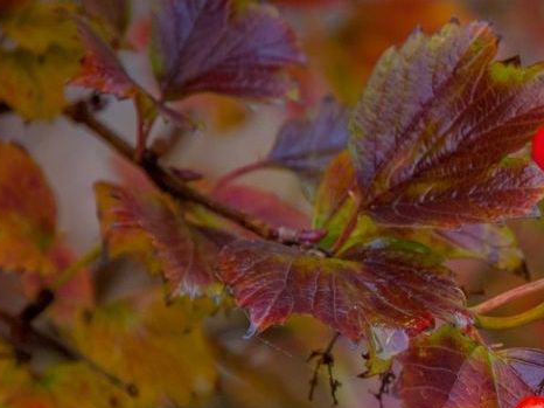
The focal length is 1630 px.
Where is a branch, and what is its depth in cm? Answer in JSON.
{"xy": [179, 185], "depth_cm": 30.6}
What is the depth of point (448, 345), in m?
0.276
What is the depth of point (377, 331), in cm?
26.2
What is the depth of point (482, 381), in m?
0.276
